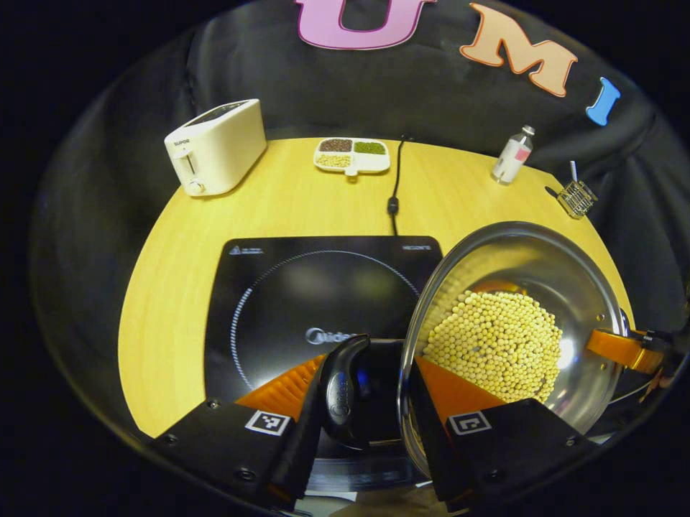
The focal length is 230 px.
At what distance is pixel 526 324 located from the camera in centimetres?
8.5

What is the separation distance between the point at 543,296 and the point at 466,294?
50 millimetres

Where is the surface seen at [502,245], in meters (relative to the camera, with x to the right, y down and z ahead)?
(0.065, -0.007, 0.080)

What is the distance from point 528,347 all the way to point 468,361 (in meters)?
0.04

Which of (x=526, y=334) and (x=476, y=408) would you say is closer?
(x=476, y=408)

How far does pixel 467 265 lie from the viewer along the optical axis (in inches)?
3.28

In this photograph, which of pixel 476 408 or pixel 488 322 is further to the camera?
pixel 488 322

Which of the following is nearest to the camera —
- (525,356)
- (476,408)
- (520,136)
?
(476,408)

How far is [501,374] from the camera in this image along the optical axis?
74 millimetres

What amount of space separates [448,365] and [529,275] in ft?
0.22

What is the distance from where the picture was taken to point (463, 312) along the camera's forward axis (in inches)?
3.62

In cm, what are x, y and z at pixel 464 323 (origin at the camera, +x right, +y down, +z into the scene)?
(5.3, 3.3, 8.9)

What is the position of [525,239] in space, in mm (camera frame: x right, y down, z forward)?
(76, -10, 76)

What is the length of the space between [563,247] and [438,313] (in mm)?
71

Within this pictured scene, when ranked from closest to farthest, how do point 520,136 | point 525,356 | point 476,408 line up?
point 476,408
point 525,356
point 520,136

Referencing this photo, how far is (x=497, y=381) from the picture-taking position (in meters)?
0.07

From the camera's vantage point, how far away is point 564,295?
80 millimetres

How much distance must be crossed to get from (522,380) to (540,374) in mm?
14

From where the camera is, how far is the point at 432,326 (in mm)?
89

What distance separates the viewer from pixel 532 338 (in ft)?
0.26

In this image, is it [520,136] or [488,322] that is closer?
[488,322]

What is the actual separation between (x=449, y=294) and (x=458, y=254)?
1.02 inches

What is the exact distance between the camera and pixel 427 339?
0.285 feet
